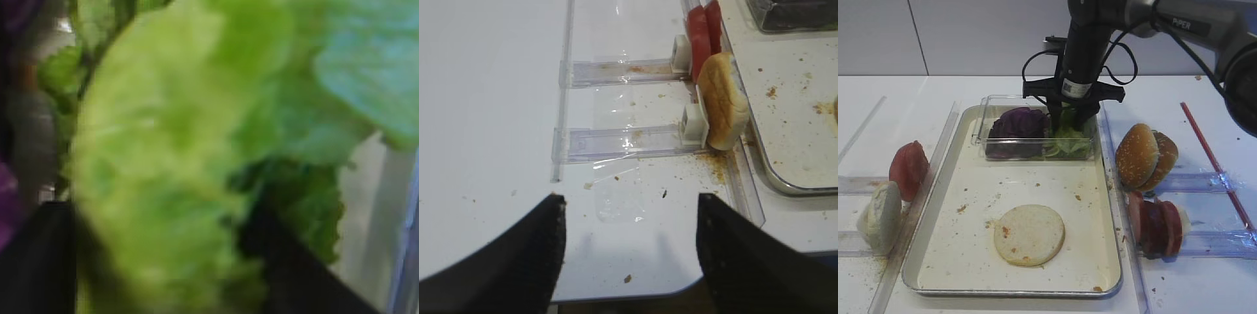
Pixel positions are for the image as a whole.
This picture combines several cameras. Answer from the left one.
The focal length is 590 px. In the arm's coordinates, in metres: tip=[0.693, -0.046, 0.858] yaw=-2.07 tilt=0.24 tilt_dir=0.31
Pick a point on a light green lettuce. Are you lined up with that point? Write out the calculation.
Light green lettuce: pixel (178, 201)
Spot straight below the gripper: (156, 249)
Offset right in the image ≈ 0.008 m
Offset up in the image ≈ 0.023 m
Image right, in the arm's axes = (cos(yaw), sin(yaw)) = (cos(-2.07), sin(-2.07)) = (-0.479, -0.878)
Image up, in the arm's axes = (-sin(yaw), cos(yaw)) = (0.878, -0.479)
Move = offset right * image right + offset up * image up = 0.008 * (-0.479, -0.878) + 0.023 * (0.878, -0.479) = (0.016, -0.018) m
Target = tip + move = (0.693, -0.046) + (0.016, -0.018) = (0.709, -0.064) m
Length of the move = sqrt(0.016^2 + (-0.018)^2) = 0.024 m
Lined up (within 0.02 m)? 0.024 >= 0.02, so no
